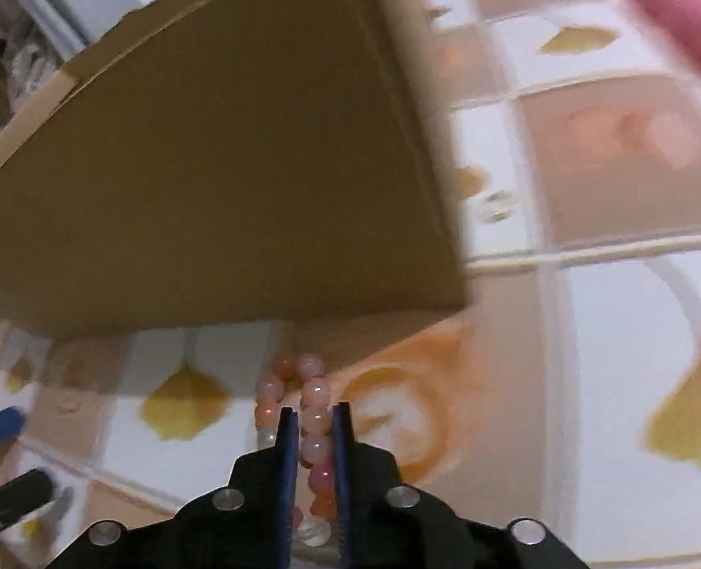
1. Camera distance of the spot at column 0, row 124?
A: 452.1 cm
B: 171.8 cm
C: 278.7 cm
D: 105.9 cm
B
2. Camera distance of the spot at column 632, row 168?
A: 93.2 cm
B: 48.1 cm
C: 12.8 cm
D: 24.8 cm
C
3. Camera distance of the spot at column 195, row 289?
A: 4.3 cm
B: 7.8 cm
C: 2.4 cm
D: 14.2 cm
D
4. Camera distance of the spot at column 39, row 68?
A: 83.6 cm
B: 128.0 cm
B
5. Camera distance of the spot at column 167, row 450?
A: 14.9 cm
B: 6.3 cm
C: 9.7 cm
A
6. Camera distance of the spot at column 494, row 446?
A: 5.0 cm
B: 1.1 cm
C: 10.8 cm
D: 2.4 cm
C
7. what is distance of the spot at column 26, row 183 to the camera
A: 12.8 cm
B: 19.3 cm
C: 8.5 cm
C
